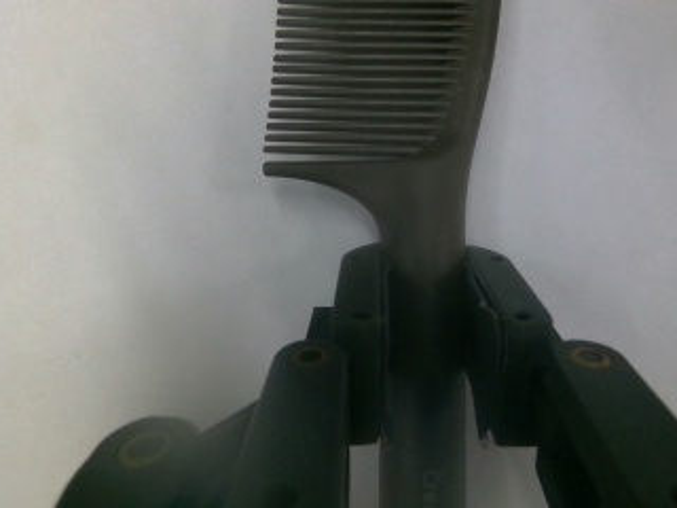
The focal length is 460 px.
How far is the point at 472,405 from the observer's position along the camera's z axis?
8.8cm

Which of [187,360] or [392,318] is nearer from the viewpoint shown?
[392,318]

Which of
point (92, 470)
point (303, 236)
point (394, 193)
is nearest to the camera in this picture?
point (92, 470)

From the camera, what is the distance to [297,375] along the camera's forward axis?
65mm

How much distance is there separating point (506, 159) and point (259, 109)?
6.1 cm

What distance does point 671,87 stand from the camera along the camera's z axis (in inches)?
3.93

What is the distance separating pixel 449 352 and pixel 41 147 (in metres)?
0.117

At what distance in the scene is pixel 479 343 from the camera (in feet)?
0.250

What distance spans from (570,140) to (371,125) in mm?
51

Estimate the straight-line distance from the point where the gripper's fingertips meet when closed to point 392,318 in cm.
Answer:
2.8

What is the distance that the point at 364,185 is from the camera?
3.42 inches

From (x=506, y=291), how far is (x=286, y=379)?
0.038 meters

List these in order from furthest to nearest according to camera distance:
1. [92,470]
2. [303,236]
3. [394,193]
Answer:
[303,236] → [394,193] → [92,470]

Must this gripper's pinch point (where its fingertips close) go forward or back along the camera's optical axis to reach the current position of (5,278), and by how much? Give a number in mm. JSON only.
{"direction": "forward", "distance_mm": 18}

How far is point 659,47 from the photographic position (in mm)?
100

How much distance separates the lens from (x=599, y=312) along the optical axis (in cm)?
10.3

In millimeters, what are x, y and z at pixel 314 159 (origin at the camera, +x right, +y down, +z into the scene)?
(-5, -19, 93)

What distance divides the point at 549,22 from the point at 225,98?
0.266ft

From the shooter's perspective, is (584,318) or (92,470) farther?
(584,318)

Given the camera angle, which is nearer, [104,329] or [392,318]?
[392,318]

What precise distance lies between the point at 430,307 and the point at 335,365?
25 millimetres

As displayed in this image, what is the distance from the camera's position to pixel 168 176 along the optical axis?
0.121 m

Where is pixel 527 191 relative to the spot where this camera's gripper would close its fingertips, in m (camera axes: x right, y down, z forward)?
(0.026, -0.021, -0.006)

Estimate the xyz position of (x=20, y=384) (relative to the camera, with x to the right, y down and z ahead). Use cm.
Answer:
(-8.4, 3.4, 12.9)

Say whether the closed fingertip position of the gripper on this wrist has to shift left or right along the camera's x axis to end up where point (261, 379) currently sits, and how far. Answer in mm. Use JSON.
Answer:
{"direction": "left", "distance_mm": 38}

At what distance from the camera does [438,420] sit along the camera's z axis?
0.083 metres

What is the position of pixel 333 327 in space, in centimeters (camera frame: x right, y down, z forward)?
(-0.1, 1.1, 7.2)
